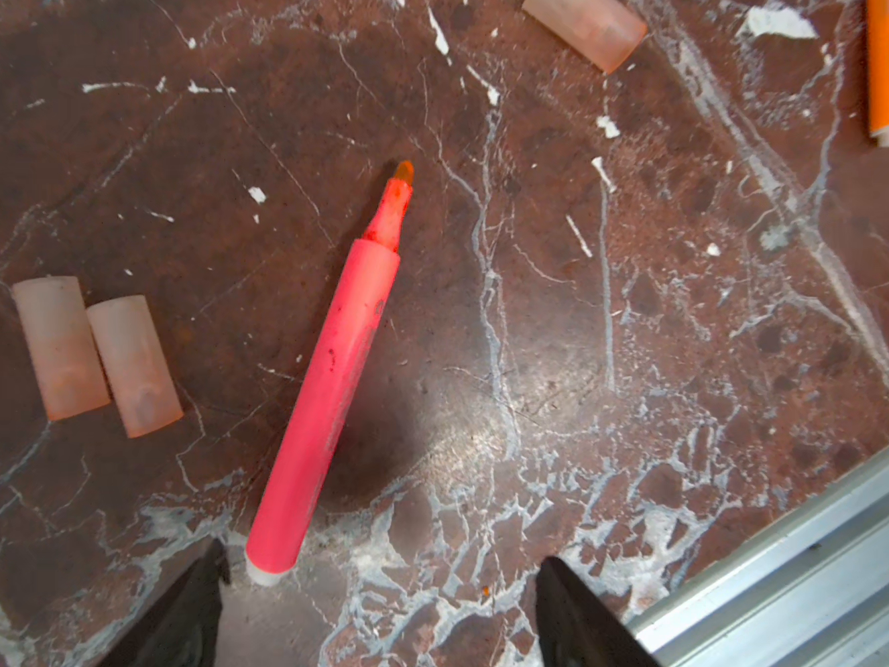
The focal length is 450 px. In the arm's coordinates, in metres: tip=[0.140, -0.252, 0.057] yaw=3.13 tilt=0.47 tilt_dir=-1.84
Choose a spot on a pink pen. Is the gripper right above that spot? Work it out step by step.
Pink pen: pixel (288, 503)
Where the gripper would land: (352, 493)
Gap right in the image ~ -0.020 m
Gap up in the image ~ 0.003 m
Image right, in the arm's axes = (cos(yaw), sin(yaw)) = (cos(3.13), sin(3.13)) = (-1.000, 0.012)
Image up, in the arm's axes = (-sin(yaw), cos(yaw)) = (-0.012, -1.000)
Move = gap right * image right + gap up * image up = -0.020 * (-1.000, 0.012) + 0.003 * (-0.012, -1.000) = (0.020, -0.003) m
Goal = tip + move = (0.140, -0.252) + (0.020, -0.003) = (0.160, -0.255) m
Distance to move = sqrt(0.020**2 + (-0.003)**2) = 0.02022 m
Lined up (within 0.02 m)? 0.02022 >= 0.02, so no
